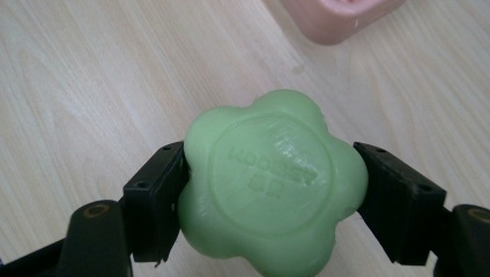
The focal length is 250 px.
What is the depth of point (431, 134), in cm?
16.9
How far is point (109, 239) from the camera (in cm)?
5.4
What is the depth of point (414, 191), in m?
0.07
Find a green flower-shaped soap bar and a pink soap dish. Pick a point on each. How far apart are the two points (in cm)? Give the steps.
Green flower-shaped soap bar: at (277, 182), depth ≈ 7.1 cm
Pink soap dish: at (328, 20), depth ≈ 14.6 cm
Difference across the image ≈ 9.1 cm
Depth difference = 14.6 - 7.1 = 7.5 cm
Straight-line distance = √(difference across the image² + depth difference²) = √(9.1² + 7.5²) = 11.8 cm
